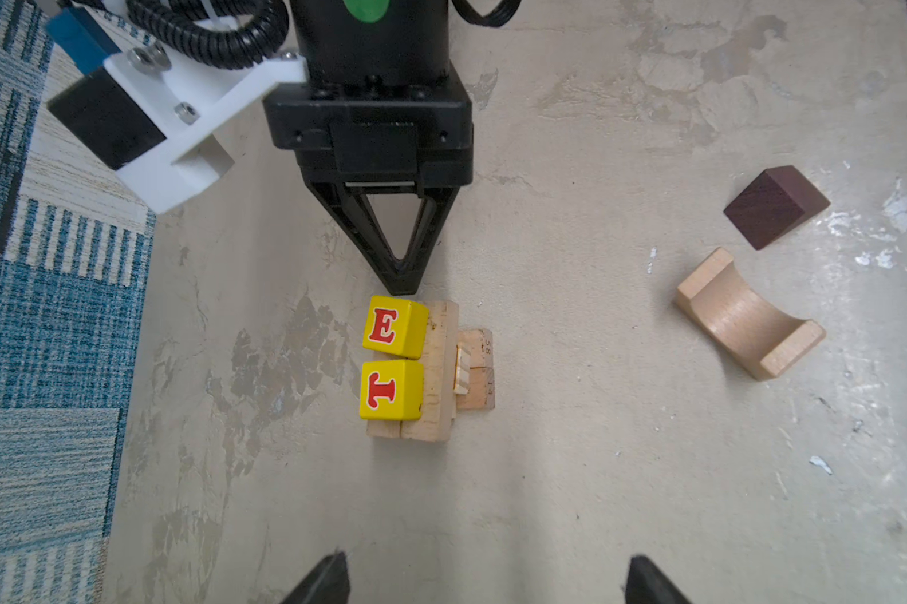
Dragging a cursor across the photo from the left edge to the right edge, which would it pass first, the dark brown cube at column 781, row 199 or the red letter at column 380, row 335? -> The red letter
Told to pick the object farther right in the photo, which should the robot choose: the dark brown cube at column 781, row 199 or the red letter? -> The dark brown cube
